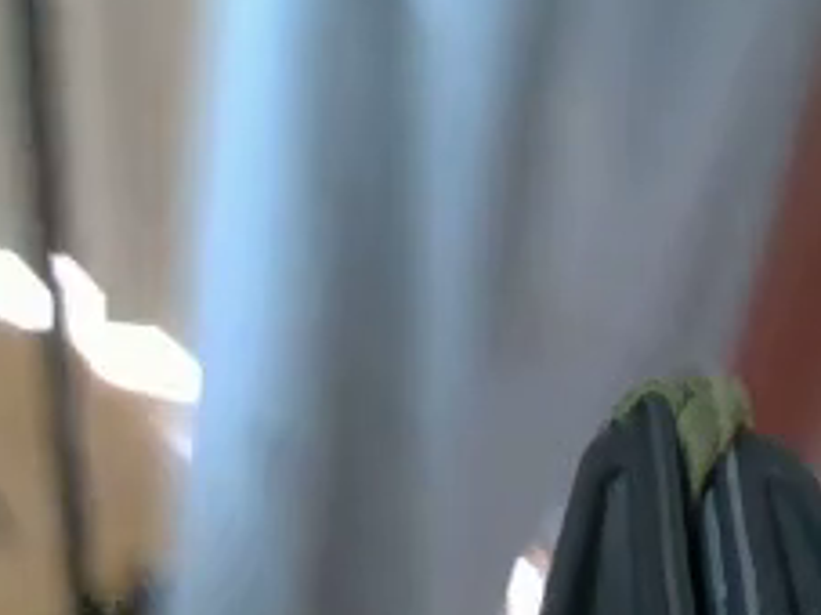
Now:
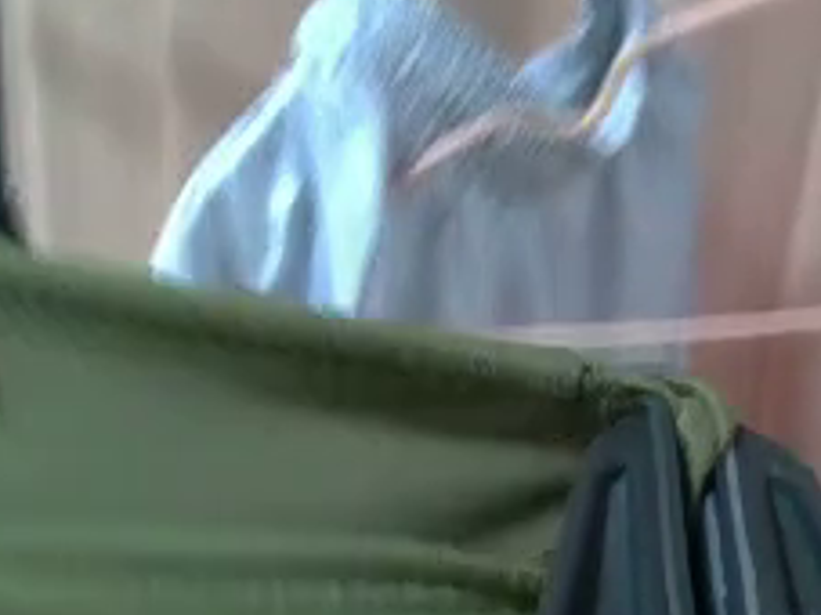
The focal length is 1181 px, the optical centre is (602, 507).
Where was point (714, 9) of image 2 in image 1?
out of view
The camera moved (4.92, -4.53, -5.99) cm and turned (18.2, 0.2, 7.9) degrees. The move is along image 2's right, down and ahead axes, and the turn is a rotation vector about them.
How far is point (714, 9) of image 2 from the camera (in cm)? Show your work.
Same point in image 1: out of view, so can't triangulate
Estimated depth ≈ 64.7 cm
